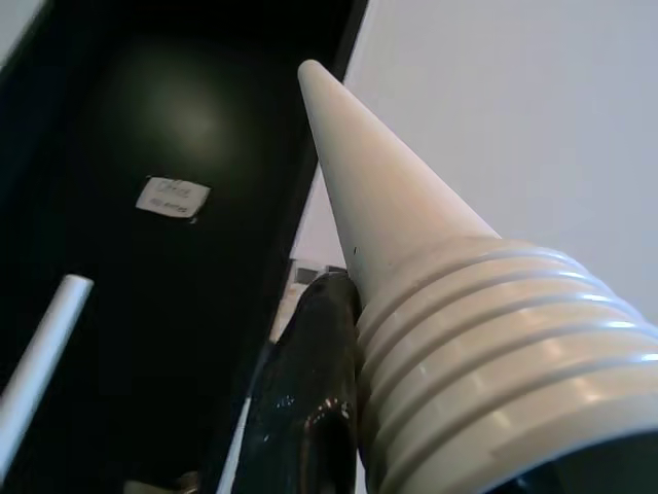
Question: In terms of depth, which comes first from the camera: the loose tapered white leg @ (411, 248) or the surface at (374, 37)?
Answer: The loose tapered white leg @ (411, 248).

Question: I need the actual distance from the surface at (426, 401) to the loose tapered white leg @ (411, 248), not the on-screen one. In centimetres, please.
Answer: 2.6 cm.

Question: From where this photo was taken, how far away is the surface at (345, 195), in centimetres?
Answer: 10.0 cm.

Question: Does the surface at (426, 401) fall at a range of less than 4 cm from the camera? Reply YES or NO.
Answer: NO.

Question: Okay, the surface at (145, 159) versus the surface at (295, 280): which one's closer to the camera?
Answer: The surface at (295, 280).

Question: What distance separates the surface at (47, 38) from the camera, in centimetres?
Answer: 98.6 cm.

